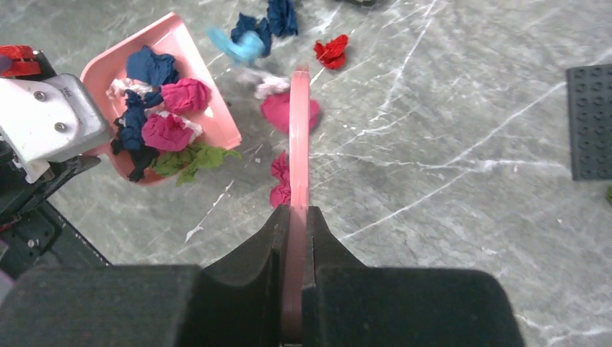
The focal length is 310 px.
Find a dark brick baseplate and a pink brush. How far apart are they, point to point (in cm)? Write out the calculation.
Dark brick baseplate: pixel (592, 119), depth: about 34.8 cm
Pink brush: pixel (299, 137), depth: about 15.4 cm
Offset in the image plane: about 32.4 cm
Depth offset = 34.8 - 15.4 = 19.4 cm
Straight-line distance = sqrt(offset in the image plane^2 + depth offset^2) = sqrt(32.4^2 + 19.4^2) = 37.8 cm
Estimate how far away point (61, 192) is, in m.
0.457
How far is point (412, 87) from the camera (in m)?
0.384
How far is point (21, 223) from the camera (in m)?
0.459
